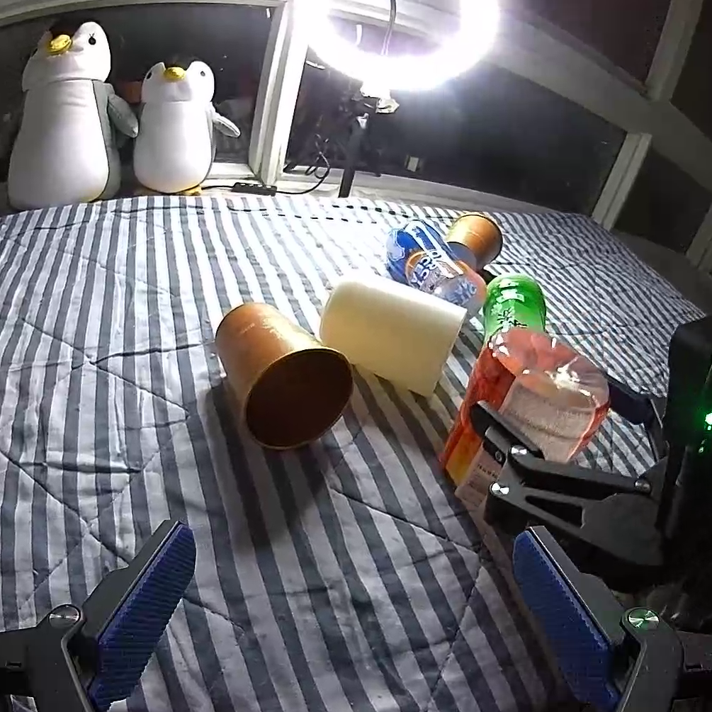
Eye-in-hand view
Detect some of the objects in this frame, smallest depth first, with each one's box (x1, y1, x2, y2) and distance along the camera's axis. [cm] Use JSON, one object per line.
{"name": "brown paper cup", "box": [215, 303, 353, 450], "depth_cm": 28.6}
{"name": "white cylinder", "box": [320, 273, 466, 397], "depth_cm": 30.1}
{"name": "green can", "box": [483, 274, 546, 339], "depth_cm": 38.0}
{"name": "plastic bottle", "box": [405, 249, 487, 317], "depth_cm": 39.3}
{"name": "penguin plush toy", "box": [7, 21, 138, 209], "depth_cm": 40.7}
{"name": "brown paper cup", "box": [446, 213, 502, 271], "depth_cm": 48.1}
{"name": "penguin plush toy", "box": [134, 60, 240, 193], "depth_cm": 49.6}

